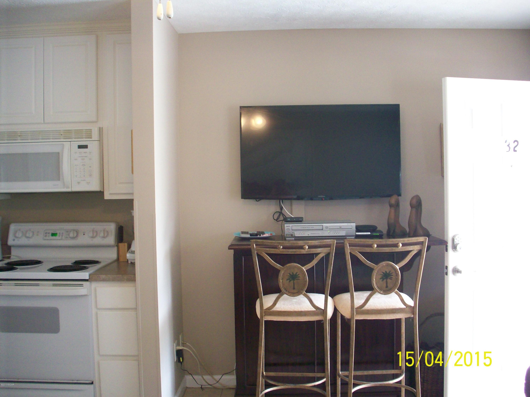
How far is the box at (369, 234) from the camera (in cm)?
366.1
